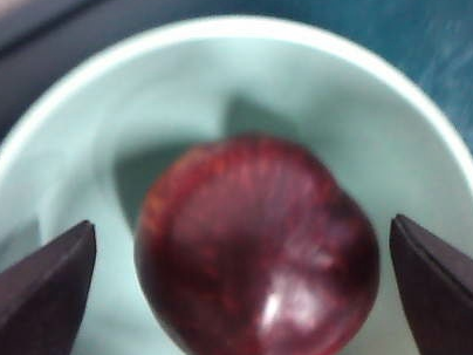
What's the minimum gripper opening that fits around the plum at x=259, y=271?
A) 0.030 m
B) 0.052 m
B

